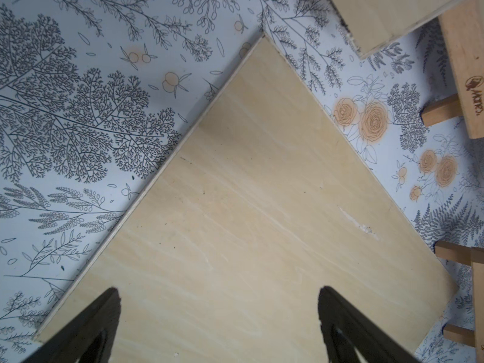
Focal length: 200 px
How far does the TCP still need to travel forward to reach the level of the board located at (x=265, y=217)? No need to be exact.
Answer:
10 centimeters in the pointing direction.
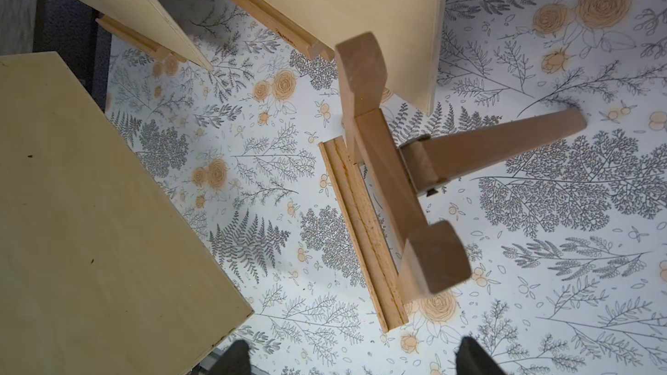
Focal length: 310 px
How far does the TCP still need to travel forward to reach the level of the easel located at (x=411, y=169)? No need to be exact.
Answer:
7 centimeters in the pointing direction.
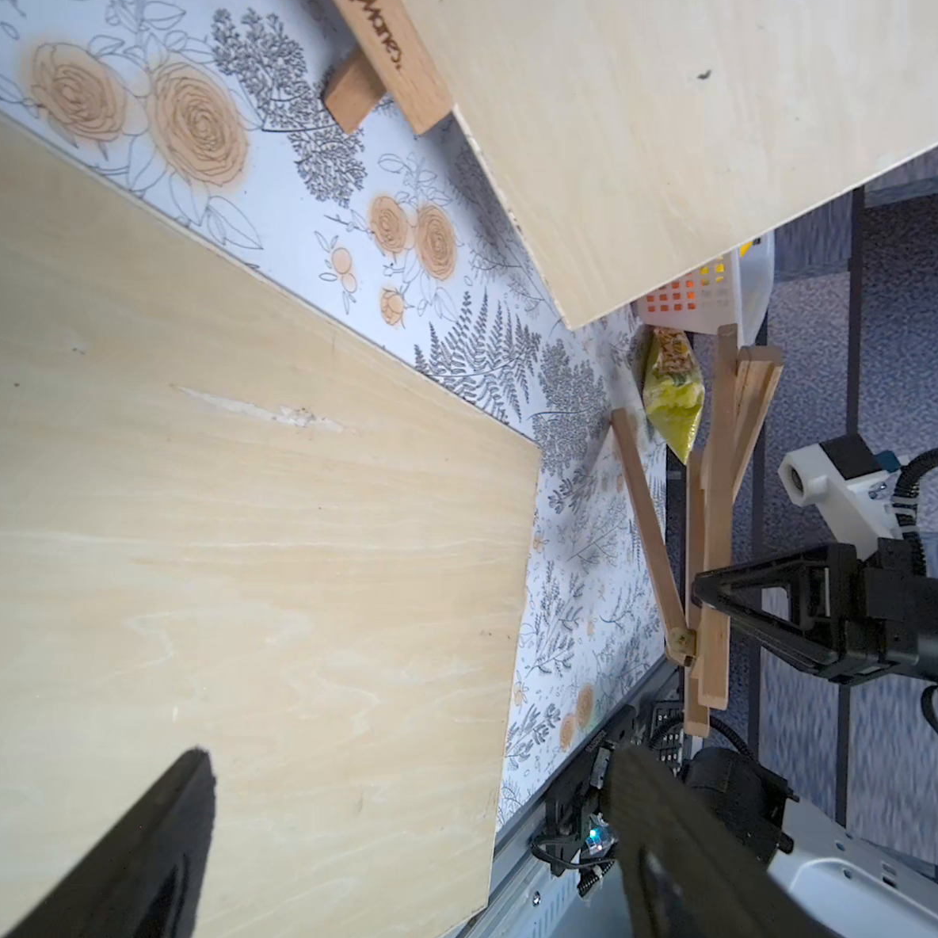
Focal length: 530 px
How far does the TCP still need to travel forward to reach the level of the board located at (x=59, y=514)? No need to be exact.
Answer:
8 centimeters in the pointing direction.
